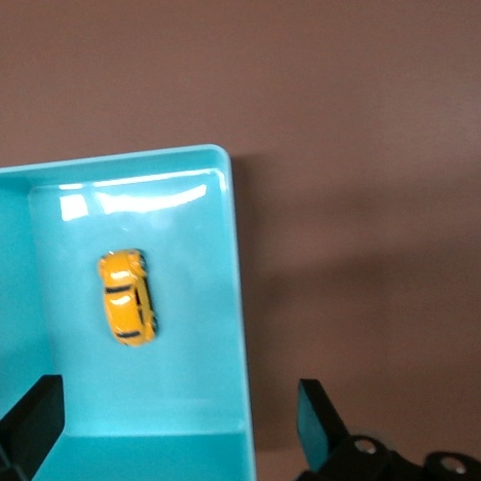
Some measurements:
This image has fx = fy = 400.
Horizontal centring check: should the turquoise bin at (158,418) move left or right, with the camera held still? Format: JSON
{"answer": "right"}
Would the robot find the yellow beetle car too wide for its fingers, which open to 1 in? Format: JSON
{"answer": true}
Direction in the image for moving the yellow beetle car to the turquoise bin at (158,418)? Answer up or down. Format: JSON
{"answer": "down"}
